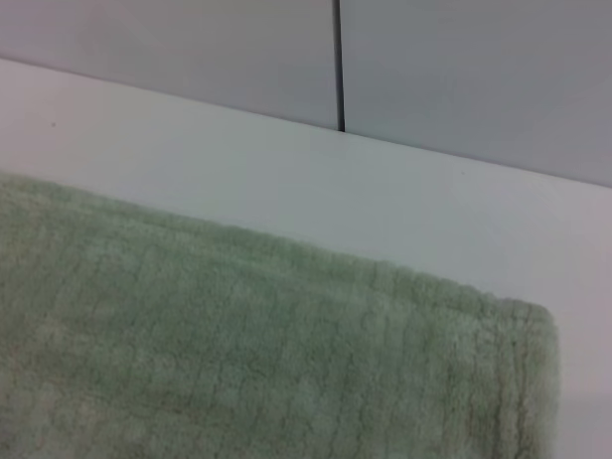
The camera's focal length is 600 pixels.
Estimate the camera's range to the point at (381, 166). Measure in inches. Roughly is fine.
12 inches.
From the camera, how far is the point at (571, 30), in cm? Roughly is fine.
23 centimetres.
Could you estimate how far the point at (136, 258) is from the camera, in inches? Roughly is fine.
10 inches.
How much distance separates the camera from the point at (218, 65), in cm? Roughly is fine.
31 centimetres.
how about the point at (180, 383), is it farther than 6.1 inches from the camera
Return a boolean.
True
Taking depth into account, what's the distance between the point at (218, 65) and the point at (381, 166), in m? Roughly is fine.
0.10 metres.
